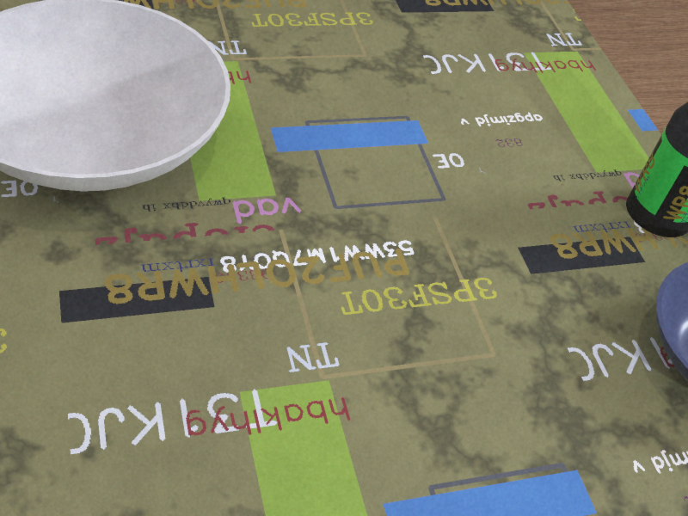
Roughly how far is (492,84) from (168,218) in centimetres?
28.7

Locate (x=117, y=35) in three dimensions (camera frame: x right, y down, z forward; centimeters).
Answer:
(-15.7, -15.4, 62.8)

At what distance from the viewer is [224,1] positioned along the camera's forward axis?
719mm

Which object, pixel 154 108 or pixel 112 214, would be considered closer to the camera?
pixel 112 214

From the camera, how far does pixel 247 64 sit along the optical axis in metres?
0.670

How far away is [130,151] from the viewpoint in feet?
1.917

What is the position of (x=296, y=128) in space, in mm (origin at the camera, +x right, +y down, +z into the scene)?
(-33, -90, 631)

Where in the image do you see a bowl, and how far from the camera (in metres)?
[103,93], 0.618 metres

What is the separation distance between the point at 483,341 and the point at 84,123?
0.295 meters

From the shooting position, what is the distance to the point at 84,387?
0.469 meters

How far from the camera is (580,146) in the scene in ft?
2.186

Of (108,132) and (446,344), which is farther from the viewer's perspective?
(108,132)

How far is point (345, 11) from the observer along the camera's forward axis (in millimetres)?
736

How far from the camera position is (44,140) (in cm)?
57.9

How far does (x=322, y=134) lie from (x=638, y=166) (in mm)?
234

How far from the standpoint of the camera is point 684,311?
559mm

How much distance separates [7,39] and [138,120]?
3.97 inches

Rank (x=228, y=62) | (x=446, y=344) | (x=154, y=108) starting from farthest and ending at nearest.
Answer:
(x=228, y=62) > (x=154, y=108) > (x=446, y=344)
